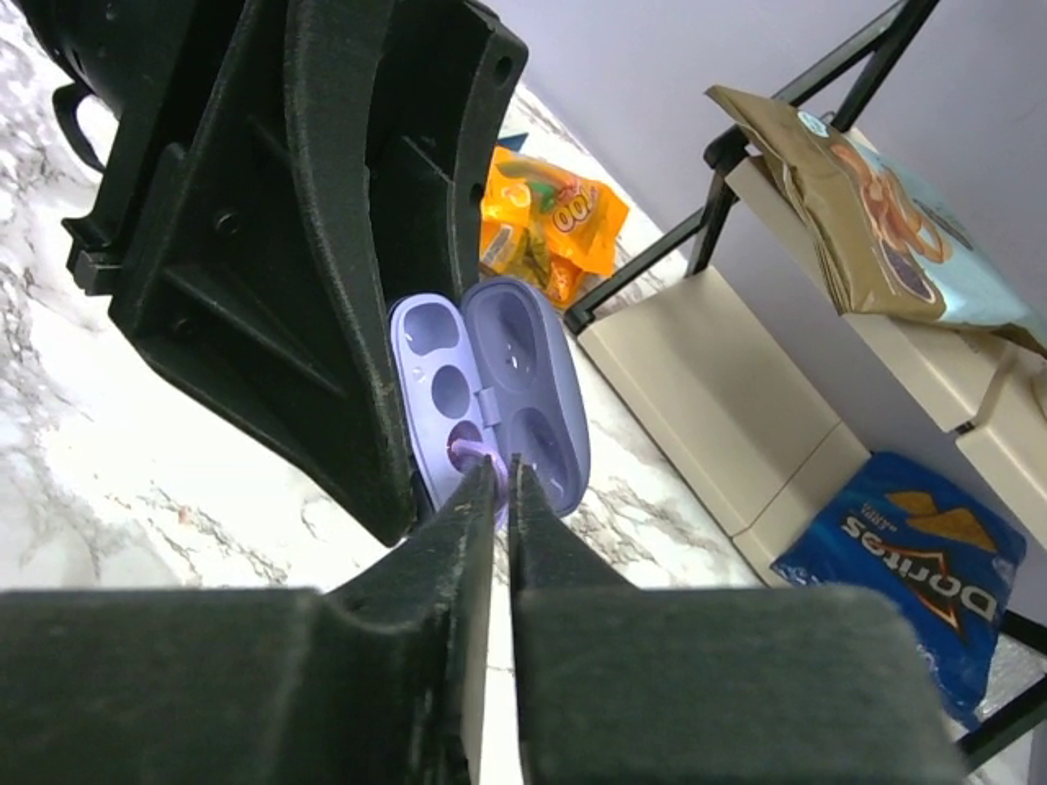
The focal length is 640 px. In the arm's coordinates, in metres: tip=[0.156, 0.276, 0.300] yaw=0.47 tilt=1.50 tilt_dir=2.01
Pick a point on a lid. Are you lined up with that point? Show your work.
Lid: at (488, 376)
Where the gripper would land if lowered vertically: (290, 698)
Gap right in the image ≈ -0.004 m
Gap up in the image ≈ 0.030 m
Image right, in the arm's axes = (cos(yaw), sin(yaw)) = (cos(0.47), sin(0.47)) = (0.892, 0.453)
Image up, in the arm's axes = (-sin(yaw), cos(yaw)) = (-0.453, 0.892)
Move = gap right × image right + gap up × image up = -0.004 × (0.892, 0.453) + 0.030 × (-0.453, 0.892) = (-0.017, 0.025) m
Goal = tip + move = (0.156, 0.276) + (-0.017, 0.025) = (0.139, 0.301) m
Distance to move = √((-0.017)² + 0.025²) = 0.030 m
Lined up (within 0.02 m)? 0.030 ≥ 0.02, so no
